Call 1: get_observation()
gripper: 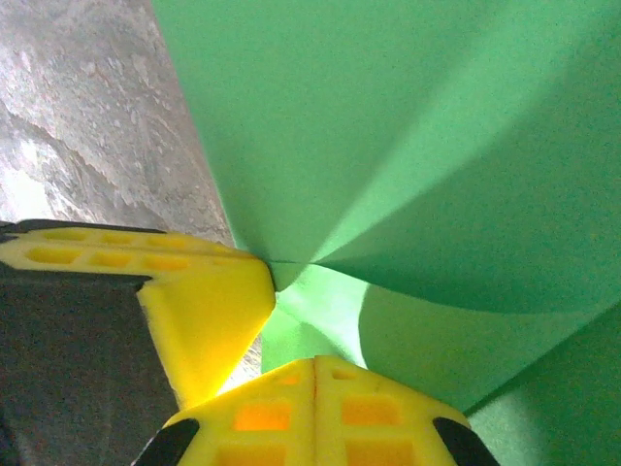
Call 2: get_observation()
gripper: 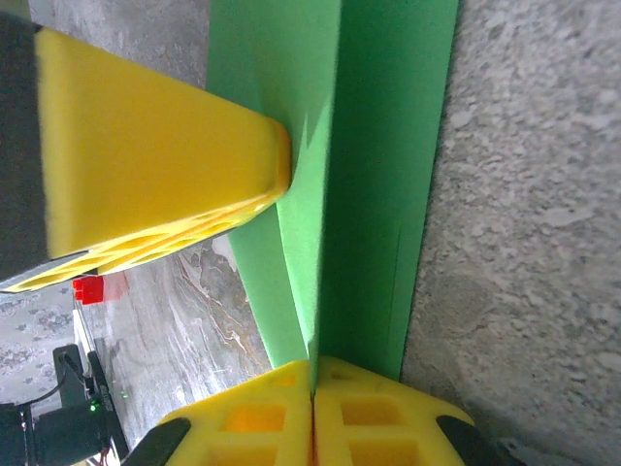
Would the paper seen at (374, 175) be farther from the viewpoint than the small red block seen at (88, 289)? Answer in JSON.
{"estimate": false}
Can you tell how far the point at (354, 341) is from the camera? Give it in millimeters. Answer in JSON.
{"estimate_mm": 87}
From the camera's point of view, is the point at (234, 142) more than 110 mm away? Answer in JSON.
{"estimate": false}
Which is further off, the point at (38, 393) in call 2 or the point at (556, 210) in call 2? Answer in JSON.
{"estimate": "point at (38, 393) in call 2"}
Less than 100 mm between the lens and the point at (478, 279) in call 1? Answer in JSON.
{"estimate": true}
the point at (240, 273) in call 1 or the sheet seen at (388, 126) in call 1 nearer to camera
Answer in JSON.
{"estimate": "sheet seen at (388, 126) in call 1"}
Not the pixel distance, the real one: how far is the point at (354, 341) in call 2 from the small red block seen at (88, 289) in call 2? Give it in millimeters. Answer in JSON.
{"estimate_mm": 382}
